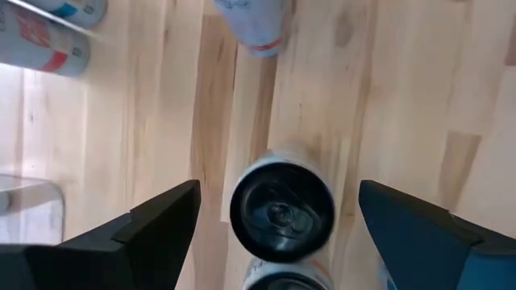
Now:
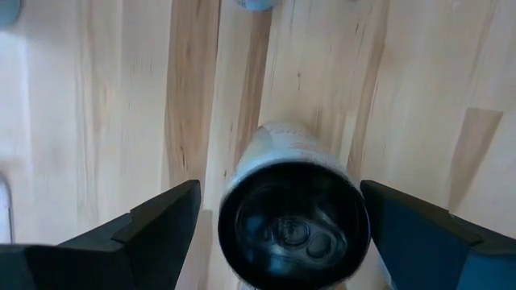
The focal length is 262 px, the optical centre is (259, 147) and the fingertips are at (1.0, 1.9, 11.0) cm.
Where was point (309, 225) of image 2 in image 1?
[294, 211]
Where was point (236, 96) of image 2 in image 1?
[249, 124]
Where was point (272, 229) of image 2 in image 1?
[268, 213]
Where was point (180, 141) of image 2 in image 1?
[202, 164]
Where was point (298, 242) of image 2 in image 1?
[286, 223]
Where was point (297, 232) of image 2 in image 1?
[286, 216]
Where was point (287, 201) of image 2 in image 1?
[279, 194]
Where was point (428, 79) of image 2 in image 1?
[411, 108]
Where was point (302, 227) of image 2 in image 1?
[290, 212]
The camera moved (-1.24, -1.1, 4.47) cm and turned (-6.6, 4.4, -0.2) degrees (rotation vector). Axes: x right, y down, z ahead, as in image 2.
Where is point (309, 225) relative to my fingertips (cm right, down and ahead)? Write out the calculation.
Match in image 1: (294, 211)
Lens distortion: small
With the camera's turn undone = (294, 211) rotated by (6.6, -4.4, 0.2) degrees = (273, 179)
Parallax in y = 179 − 225 = -46 px
Pixels from centre = 179 − 147 = 32 px
Depth = (focal length × move down − pixels from centre × move ahead) ÷ parallax = (262 × (-1.1) − 32 × 4.47) ÷ (-46) = (-288.2 − 143.04) ÷ (-46) = -431.24 ÷ (-46) = 9.4 cm
Right of the camera = (x − centre x) × depth ÷ focal length = (309 − 259) × 9.4 ÷ 262 = 1.8 cm
Down from the camera = (y − centre y) × depth ÷ focal length = (225 − 147) × 9.4 ÷ 262 = 2.8 cm
From the fingertips = (right, down, depth) − fingertips = (1.8, 2.8, 9.4) − (1.0, 1.9, 11.0) = (0.8, 0.9, -1.6) cm
Between the fingers? yes
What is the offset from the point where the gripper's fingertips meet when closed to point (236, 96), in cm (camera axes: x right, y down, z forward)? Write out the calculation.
Match in image 1: (249, 124)
Lens distortion: small
With the camera's turn undone = (249, 124) rotated by (6.6, -4.4, 0.2) degrees = (229, 93)
Parallax in x = 229 − 236 = -7 px, too small to triangulate
Estimated depth ≈ 23.7 cm
Right of the camera = (x − centre x) × depth ÷ focal length = (236 − 259) × 23.7 ÷ 262 = -2.1 cm
Down from the camera = (y − centre y) × depth ÷ focal length = (96 − 147) × 23.7 ÷ 262 = -4.6 cm
From the fingertips = (right, down, depth) − fingertips = (-2.1, -4.6, 23.7) − (1.0, 1.9, 11.0) = (-3.1, -6.5, 12.7) cm
Between the fingers? no
